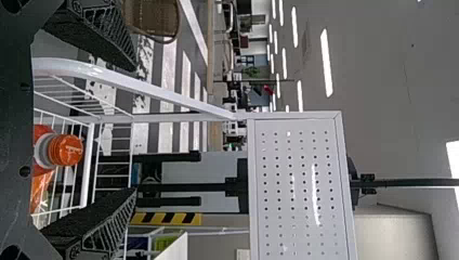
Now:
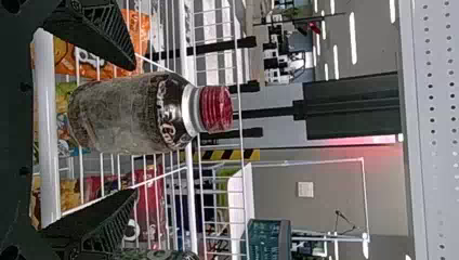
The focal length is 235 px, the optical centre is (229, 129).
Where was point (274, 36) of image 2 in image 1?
[234, 91]
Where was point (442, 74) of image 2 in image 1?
[275, 227]
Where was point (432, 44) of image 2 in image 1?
[269, 204]
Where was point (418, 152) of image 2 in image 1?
out of view
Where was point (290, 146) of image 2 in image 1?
[231, 212]
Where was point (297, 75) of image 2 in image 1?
hidden
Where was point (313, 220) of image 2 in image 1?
out of view
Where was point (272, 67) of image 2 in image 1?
hidden
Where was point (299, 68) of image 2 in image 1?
hidden
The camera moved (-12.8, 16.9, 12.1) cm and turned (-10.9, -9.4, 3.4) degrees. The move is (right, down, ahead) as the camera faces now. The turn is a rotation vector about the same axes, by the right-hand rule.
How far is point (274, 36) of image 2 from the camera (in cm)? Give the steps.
Match in image 1: (234, 91)
Lens distortion: small
With the camera's turn undone = (234, 91) rotated by (10.9, 9.4, -3.4) degrees = (271, 40)
Shift in y = 40 − 36 = 4 px, too small to triangulate
Depth ≈ 907.1 cm
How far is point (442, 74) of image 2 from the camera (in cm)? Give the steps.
Match in image 1: (275, 227)
Lens distortion: small
With the camera's turn undone = (275, 227) rotated by (10.9, 9.4, -3.4) degrees = (317, 177)
Shift in x = 317 − 442 = -125 px
Pixels from centre = 317 − 229 = 88 px
Depth = (focal length × move right − pixels from centre × move ahead) / shift = (235 × (-12.8) − 88 × 12.1) / (-125) = (-3008 − 1064.8) / (-125) = -4072.8 / (-125) = 32.6 cm
